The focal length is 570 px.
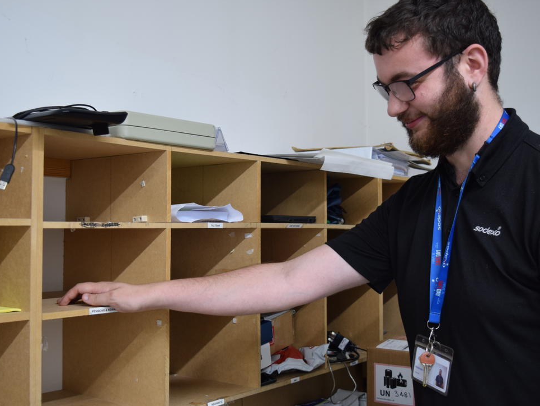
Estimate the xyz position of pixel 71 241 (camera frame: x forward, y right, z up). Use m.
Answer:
(2.10, -0.73, -0.14)

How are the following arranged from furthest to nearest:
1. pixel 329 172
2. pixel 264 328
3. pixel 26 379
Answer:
pixel 329 172 > pixel 264 328 > pixel 26 379

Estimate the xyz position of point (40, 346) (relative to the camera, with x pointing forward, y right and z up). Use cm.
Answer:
(150, -61, -38)

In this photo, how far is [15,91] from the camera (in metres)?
2.03

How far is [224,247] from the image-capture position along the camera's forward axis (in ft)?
7.25

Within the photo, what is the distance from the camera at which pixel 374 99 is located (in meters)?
3.91

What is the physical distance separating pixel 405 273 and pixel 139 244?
87 cm

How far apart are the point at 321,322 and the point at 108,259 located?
1.04 meters

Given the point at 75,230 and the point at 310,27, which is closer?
the point at 75,230

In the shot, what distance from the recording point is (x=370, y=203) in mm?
2835

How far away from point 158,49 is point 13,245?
4.19 feet

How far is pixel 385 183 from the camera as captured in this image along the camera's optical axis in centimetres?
311

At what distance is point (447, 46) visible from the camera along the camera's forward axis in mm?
1312

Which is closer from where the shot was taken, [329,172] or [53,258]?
[53,258]

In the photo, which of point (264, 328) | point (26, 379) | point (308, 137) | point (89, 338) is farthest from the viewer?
point (308, 137)

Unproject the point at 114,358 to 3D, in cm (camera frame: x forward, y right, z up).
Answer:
(192, -52, -52)

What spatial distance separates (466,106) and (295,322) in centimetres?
158

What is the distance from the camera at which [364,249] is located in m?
1.60

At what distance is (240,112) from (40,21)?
1.09m

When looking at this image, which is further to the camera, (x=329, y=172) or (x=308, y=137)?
(x=308, y=137)

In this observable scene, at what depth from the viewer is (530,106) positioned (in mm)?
3363

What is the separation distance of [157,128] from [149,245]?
14.8 inches

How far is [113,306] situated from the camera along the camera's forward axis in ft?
5.25
